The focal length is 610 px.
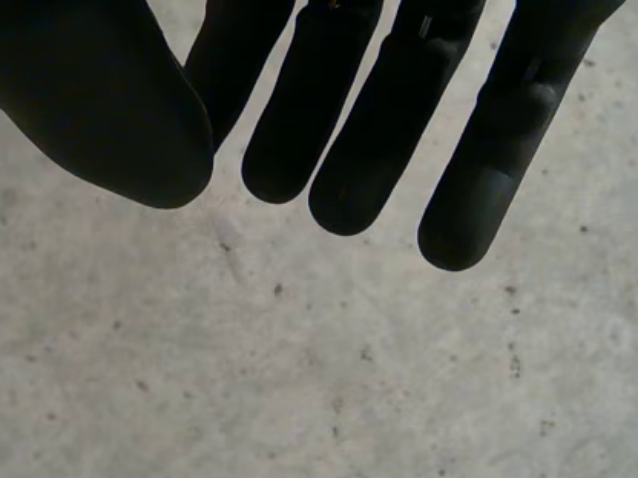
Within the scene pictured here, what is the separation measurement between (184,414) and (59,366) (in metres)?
0.116

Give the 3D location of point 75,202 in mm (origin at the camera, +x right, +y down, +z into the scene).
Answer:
(-216, -32, 521)

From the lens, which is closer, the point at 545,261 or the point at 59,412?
the point at 59,412

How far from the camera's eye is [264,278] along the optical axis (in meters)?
0.573

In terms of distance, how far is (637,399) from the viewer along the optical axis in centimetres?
70.6

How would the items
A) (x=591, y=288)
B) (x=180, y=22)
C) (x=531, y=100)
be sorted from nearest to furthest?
(x=531, y=100)
(x=180, y=22)
(x=591, y=288)

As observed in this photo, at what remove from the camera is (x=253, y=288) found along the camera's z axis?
56.7 centimetres

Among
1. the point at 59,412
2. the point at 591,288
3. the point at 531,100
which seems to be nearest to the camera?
the point at 531,100

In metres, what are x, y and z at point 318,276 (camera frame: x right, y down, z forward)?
(-0.002, 0.037, 0.593)

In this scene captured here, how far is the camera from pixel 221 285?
55.7cm

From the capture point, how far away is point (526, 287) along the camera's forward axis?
0.678m

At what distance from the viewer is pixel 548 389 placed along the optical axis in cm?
66.5

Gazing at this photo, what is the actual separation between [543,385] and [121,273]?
456mm

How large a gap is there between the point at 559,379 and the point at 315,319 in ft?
0.944

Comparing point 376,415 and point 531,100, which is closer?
point 531,100

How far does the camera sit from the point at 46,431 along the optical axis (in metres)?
0.482

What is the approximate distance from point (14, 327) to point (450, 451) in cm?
42.9

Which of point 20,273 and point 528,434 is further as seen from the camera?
point 528,434

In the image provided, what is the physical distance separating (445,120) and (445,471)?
1.209ft

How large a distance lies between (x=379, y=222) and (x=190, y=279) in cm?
20.3

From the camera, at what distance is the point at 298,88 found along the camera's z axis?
5.37 inches

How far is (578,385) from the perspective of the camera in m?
0.681

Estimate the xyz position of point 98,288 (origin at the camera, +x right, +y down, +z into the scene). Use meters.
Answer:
(-0.193, 0.044, 0.516)
